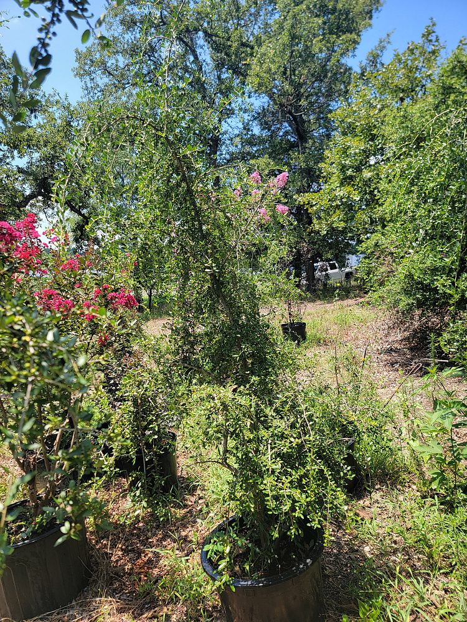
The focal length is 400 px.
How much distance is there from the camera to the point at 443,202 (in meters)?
3.35

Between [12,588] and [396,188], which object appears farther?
[396,188]

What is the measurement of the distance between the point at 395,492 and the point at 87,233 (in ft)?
8.63

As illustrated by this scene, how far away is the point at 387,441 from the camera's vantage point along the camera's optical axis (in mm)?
2666

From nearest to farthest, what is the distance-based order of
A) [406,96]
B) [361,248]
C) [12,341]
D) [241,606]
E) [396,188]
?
[12,341]
[241,606]
[396,188]
[361,248]
[406,96]

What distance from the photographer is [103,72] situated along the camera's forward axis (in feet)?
48.5

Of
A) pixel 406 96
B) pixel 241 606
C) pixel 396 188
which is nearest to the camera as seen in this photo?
pixel 241 606

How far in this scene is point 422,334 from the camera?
585 cm

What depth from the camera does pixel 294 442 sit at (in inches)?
71.2

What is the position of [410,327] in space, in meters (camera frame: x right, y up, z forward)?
(2.70, -0.25, 6.07)

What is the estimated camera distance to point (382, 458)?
2.93 m

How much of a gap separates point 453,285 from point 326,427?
3040mm

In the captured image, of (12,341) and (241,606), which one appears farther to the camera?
(241,606)

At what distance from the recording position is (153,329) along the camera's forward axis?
13.0ft

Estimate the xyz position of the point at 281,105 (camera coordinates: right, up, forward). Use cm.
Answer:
(171, 737, 1422)

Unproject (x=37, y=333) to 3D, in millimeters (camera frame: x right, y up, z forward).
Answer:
(-593, -67, 1197)

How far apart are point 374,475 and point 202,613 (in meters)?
1.54

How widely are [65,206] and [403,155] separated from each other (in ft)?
13.9

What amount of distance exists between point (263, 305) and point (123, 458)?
75.2 inches

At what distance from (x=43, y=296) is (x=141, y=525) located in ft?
6.00

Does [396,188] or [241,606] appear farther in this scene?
[396,188]

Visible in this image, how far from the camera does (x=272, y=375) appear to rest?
2.16 metres

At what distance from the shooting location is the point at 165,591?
2.28m
